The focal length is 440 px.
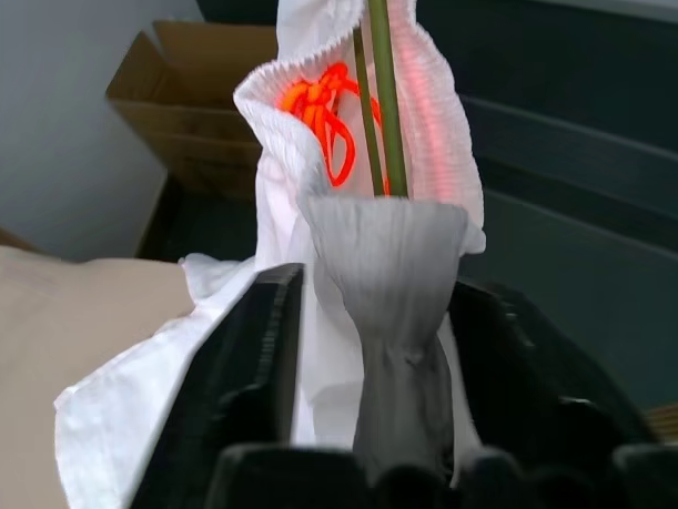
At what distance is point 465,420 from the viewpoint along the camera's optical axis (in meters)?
0.078

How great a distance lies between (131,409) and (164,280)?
0.104 metres

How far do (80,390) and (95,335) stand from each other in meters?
0.043

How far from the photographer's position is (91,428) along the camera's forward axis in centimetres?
30.2

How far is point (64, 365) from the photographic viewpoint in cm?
33.1

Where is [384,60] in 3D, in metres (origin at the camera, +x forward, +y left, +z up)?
(0.113, -0.012, 0.050)

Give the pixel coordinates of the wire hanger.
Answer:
(381,91)

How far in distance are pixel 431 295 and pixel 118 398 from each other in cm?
30.3

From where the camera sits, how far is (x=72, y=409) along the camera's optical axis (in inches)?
12.23

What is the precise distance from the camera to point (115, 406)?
307 millimetres

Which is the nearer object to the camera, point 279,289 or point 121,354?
point 279,289

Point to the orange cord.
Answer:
(324, 114)

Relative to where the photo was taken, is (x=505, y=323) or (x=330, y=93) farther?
(x=330, y=93)

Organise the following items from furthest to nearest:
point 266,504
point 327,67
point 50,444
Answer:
point 50,444, point 327,67, point 266,504

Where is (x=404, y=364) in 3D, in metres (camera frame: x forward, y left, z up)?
(0.079, -0.012, -0.020)

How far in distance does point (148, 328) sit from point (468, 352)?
12.16 inches

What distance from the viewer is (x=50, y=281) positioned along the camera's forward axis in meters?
0.377

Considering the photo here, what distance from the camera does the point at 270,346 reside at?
66 mm

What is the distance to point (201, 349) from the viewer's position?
0.223 feet
